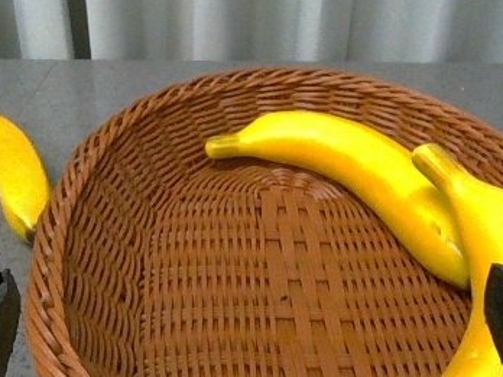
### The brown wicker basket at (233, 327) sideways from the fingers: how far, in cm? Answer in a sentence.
Taken left-right from the claw, the brown wicker basket at (233, 327) is located 1.4 cm to the right.

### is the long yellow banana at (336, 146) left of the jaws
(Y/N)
N

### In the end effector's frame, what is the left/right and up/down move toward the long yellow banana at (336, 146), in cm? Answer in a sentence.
The in-plane displacement from the gripper axis to the long yellow banana at (336, 146) amounts to 8.6 cm to the right and 11.1 cm down.

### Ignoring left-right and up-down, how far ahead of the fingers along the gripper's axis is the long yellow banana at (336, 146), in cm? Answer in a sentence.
Counting only the direction the gripper points, the long yellow banana at (336, 146) is ahead of the jaw tips by 24.6 cm.

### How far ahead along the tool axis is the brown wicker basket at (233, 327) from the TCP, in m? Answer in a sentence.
In the gripper's forward direction, the gap from the tips to the brown wicker basket at (233, 327) measures 0.125 m.

